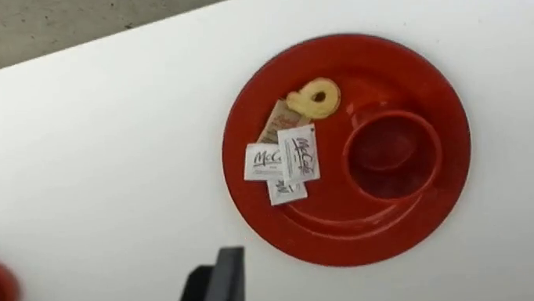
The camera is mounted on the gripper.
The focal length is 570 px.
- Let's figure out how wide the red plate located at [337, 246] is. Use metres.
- That'd be about 0.263 metres.
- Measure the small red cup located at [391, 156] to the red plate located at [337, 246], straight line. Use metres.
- Estimated: 0.120 metres.
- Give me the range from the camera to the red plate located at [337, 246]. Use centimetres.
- About 65.3 centimetres from the camera.
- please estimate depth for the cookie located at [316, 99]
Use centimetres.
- Looks like 59.4 centimetres.
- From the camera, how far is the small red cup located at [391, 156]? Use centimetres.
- Roughly 61.1 centimetres from the viewpoint.
